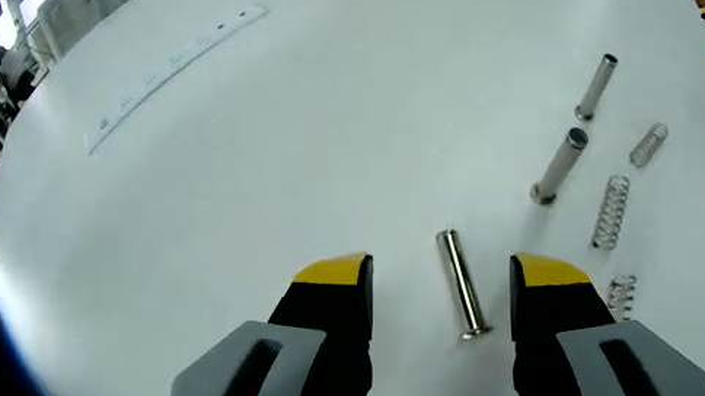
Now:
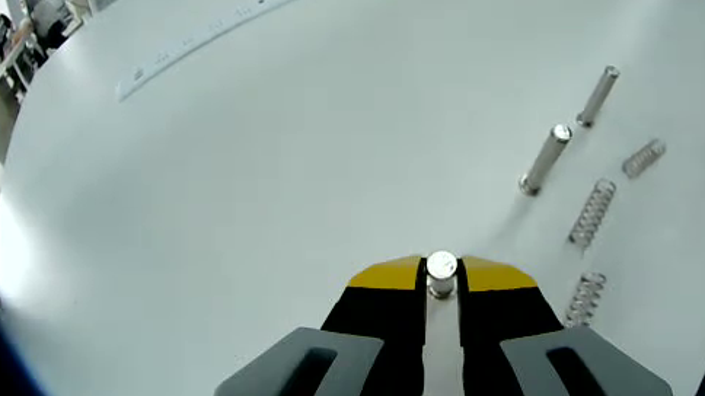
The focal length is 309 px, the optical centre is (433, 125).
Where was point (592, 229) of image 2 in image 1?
[614, 230]
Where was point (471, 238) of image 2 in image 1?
[491, 263]
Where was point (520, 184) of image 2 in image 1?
[532, 193]
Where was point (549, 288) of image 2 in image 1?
hidden
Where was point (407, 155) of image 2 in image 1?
[404, 181]
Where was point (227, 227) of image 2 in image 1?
[222, 291]
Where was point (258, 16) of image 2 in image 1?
[219, 44]
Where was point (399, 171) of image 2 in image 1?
[400, 201]
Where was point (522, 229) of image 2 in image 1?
[542, 243]
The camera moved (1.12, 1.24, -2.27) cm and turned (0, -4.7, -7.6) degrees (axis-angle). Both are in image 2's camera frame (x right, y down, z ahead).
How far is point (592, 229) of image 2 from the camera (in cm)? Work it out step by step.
Match in image 1: (614, 230)
Lens distortion: too large to triangulate
Depth ~ 17.1 cm
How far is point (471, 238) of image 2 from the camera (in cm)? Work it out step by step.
Match in image 1: (491, 263)
Lens distortion: too large to triangulate
Depth ~ 17.3 cm
